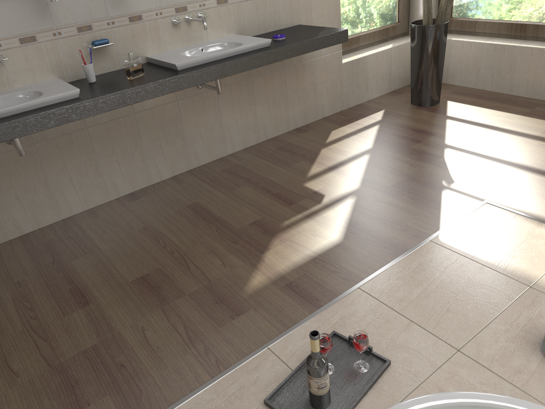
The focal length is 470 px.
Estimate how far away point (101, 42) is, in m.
2.627
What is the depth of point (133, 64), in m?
2.541
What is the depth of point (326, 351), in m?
1.622
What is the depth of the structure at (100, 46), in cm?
265.6
